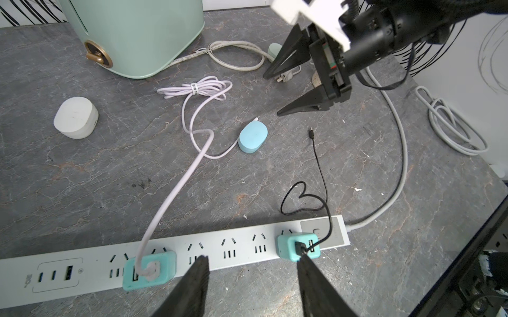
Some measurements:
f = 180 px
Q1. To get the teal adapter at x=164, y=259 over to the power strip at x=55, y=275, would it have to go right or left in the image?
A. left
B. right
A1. A

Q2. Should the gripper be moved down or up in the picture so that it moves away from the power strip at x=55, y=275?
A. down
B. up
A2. B

